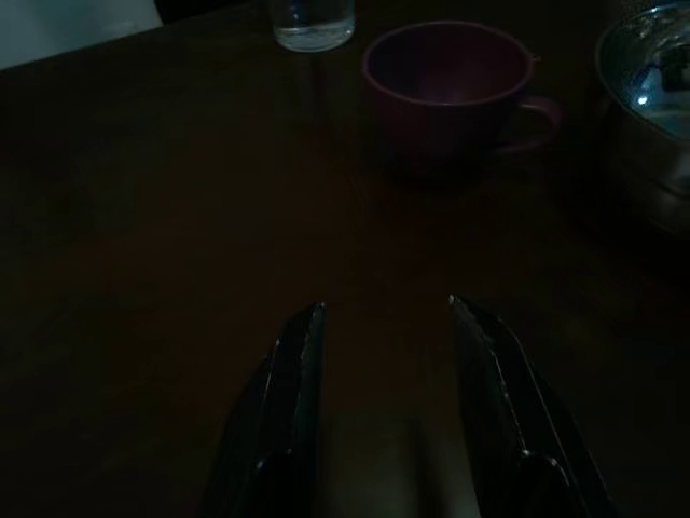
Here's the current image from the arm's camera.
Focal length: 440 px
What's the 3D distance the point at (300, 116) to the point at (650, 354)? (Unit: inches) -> about 10.9 inches
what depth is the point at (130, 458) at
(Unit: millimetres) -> about 189 millimetres
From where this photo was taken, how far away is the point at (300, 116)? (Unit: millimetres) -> about 345 millimetres
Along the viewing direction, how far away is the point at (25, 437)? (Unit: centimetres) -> about 19.9 centimetres
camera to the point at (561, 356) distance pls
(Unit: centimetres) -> about 20.5 centimetres
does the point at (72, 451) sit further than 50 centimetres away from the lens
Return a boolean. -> false
